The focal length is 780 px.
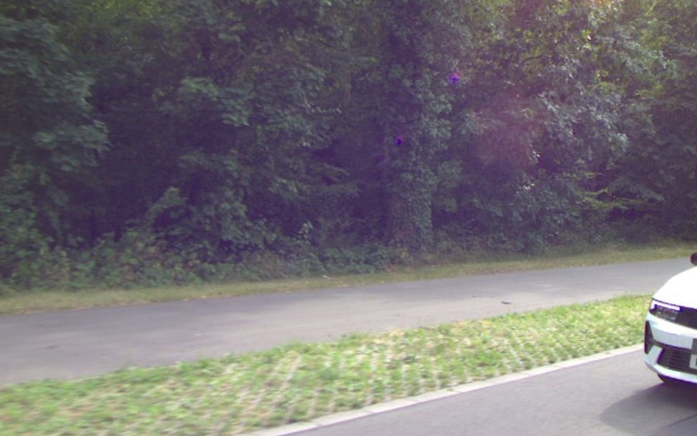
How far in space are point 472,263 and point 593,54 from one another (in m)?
8.51

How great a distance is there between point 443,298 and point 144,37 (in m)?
8.21

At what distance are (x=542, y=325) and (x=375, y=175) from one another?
14.2 m

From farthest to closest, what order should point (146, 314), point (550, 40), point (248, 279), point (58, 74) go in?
1. point (550, 40)
2. point (248, 279)
3. point (58, 74)
4. point (146, 314)

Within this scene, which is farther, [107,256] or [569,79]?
[569,79]

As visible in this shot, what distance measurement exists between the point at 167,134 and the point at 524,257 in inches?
331

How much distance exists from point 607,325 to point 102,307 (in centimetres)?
598

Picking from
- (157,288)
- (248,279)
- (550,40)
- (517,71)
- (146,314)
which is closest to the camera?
(146,314)

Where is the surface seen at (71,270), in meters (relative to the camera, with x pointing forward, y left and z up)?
(11.52, 4.12, -0.76)

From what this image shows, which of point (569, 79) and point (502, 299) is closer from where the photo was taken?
point (502, 299)

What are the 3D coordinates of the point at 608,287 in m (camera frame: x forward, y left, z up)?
(12.99, -4.30, -1.10)

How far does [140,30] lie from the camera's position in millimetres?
15176

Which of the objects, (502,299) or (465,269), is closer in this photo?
(502,299)

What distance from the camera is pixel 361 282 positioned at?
12.4 meters

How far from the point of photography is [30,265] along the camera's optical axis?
11.8 meters

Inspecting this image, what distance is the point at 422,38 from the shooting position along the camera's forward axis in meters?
15.9

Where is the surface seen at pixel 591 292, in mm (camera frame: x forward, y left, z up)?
(12226, -3784, -1105)

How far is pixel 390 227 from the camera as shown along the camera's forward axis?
1735 centimetres

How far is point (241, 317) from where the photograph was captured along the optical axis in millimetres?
9026

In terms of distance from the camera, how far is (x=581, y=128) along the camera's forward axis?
1864 cm

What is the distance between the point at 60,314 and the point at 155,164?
897 centimetres

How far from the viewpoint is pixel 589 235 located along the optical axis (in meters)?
23.0

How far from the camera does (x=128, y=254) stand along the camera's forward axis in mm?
13077
